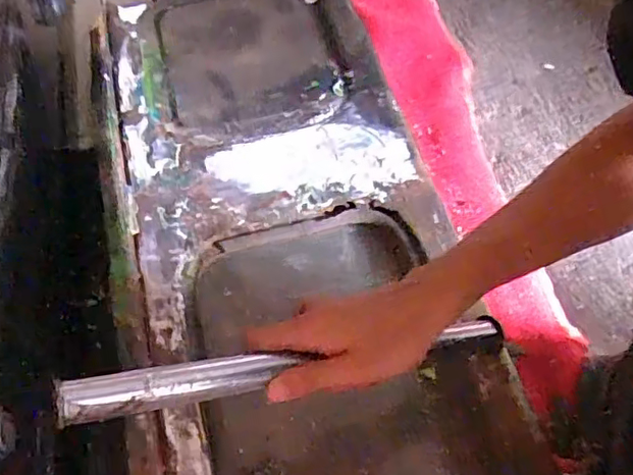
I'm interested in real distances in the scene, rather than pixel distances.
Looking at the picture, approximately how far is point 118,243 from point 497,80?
1369 mm

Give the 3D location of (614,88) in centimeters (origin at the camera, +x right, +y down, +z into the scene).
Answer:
(89.3, -44.9, 191.0)

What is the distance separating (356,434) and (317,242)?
0.219m

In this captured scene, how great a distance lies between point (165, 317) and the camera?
64.9cm

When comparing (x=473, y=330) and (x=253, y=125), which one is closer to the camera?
(x=473, y=330)

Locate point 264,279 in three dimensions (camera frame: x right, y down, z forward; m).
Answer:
(-0.059, 0.048, 0.694)

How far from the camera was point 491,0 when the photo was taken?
2136mm

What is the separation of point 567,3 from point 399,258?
68.21 inches

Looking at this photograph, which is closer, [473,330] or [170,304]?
[473,330]

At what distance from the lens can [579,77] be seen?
1875 mm

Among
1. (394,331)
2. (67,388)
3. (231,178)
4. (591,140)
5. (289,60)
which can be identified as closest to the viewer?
(67,388)

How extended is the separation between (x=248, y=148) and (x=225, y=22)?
234mm

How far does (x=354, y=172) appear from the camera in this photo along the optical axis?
0.743 meters

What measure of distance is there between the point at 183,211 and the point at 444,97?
42.0cm

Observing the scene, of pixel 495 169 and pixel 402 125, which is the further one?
pixel 495 169

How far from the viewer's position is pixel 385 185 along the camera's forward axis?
28.89 inches

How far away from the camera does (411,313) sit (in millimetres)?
419

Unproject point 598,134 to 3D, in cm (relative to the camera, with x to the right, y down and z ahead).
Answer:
(20.9, -7.7, 47.1)

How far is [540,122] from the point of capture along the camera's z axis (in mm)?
1720

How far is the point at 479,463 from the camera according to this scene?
0.590m

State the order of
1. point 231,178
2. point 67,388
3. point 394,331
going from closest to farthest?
point 67,388 < point 394,331 < point 231,178

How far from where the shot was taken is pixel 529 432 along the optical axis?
59.4 cm

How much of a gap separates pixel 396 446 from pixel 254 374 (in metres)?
0.256
